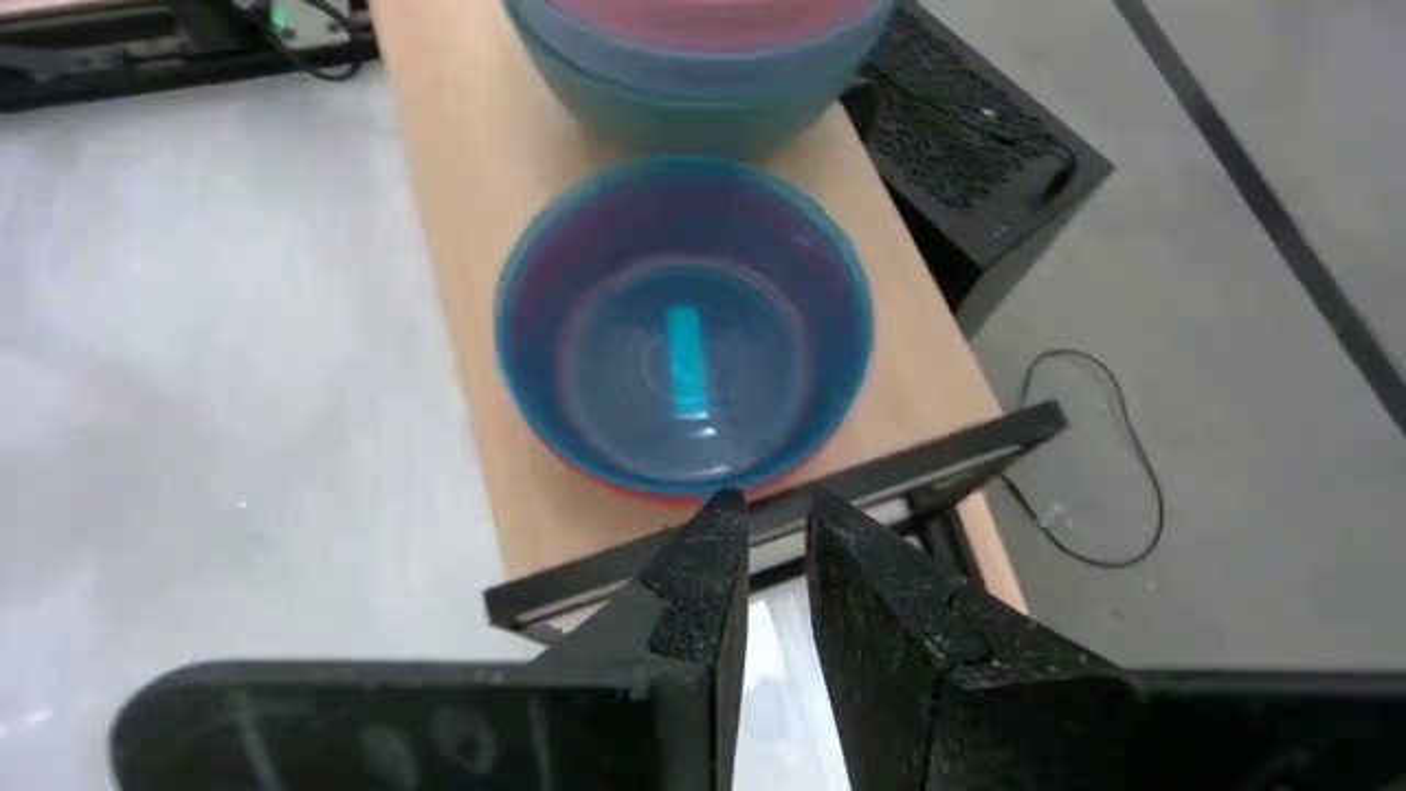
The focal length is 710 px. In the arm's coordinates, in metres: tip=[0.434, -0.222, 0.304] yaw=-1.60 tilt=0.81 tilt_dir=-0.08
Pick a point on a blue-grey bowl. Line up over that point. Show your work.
Blue-grey bowl: at (605, 392)
Spot straight below the gripper: (699, 683)
Gap right in the image ≈ -0.041 m
Gap up in the image ≈ 0.084 m
Image right, in the arm's axes = (cos(yaw), sin(yaw)) = (cos(-1.60), sin(-1.60)) = (-0.029, -1.000)
Image up, in the arm's axes = (-sin(yaw), cos(yaw)) = (1.000, -0.029)
Move = gap right · image right + gap up · image up = -0.041 · (-0.029, -1.000) + 0.084 · (1.000, -0.029) = (0.085, 0.039) m
Target = tip + move = (0.434, -0.222) + (0.085, 0.039) = (0.519, -0.183) m
Length of the move = √(0.085² + 0.039²) = 0.094 m
Lined up to begin with (within 0.02 m)? 0.094 ≥ 0.02, so no
